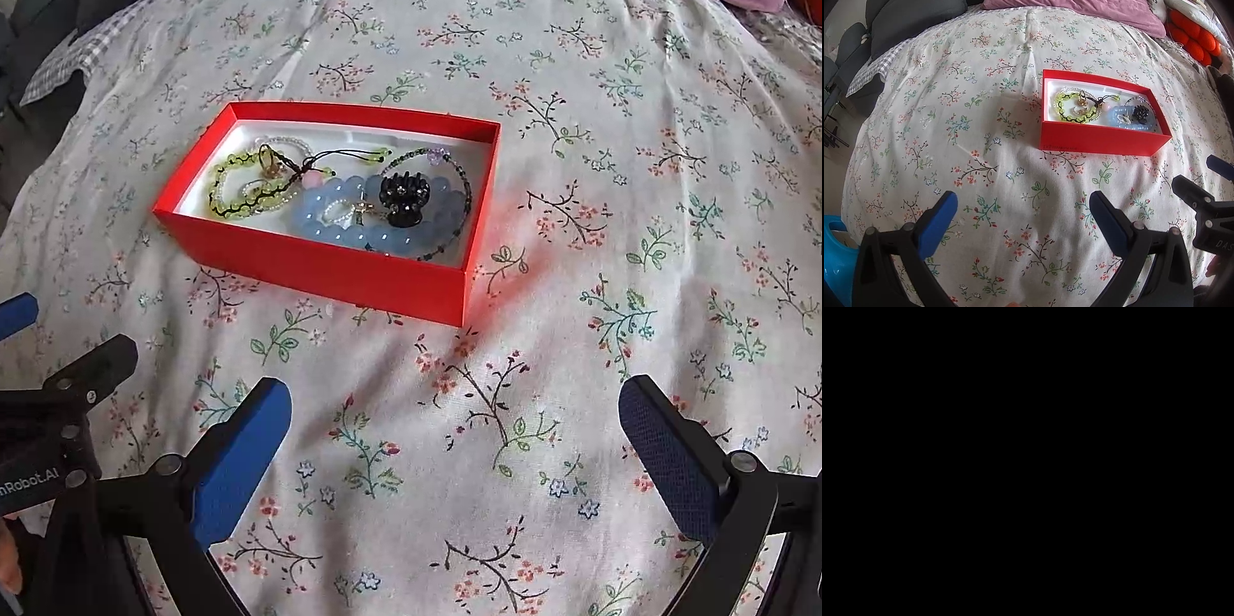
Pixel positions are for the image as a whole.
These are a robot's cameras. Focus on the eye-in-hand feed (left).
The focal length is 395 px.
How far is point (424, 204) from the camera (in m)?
0.181
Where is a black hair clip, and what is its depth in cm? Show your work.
Position in the image: (404, 197)
Edges: (404, 173), (404, 228)
Size in pixels = 228 - 173 = 55 px
Actual size ≈ 2.6 cm
Distance = focal length * actual size / size in pixels = 395 * 2.6 / 55 = 18.7 cm
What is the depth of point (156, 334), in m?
0.190
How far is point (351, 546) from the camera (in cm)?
14.1
